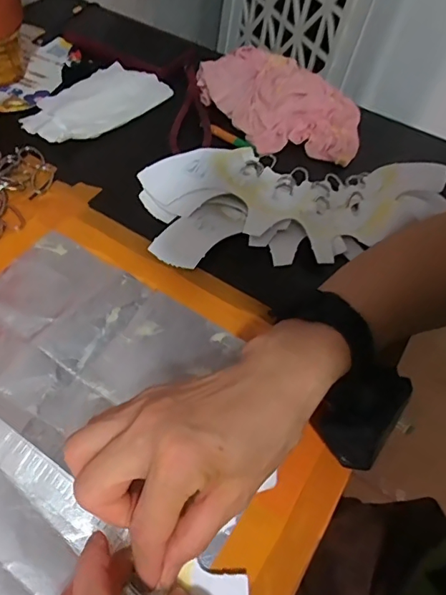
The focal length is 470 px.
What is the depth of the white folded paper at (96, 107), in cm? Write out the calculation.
Edge pixels: (36, 135), (154, 74)
Physical size ≈ 13.6 cm
Apparent size = sqrt((154 - 36)^2 + (135 - 74)^2) = 133 px
Depth = focal length * physical size / apparent size = 470 * 13.6 / 133 = 48.1 cm
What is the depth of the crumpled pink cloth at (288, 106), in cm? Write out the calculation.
Edge pixels: (201, 62), (356, 154)
Physical size ≈ 18.0 cm
Apparent size = sqrt((356 - 201)^2 + (154 - 62)^2) = 180 px
Depth = focal length * physical size / apparent size = 470 * 18.0 / 180 = 47.0 cm
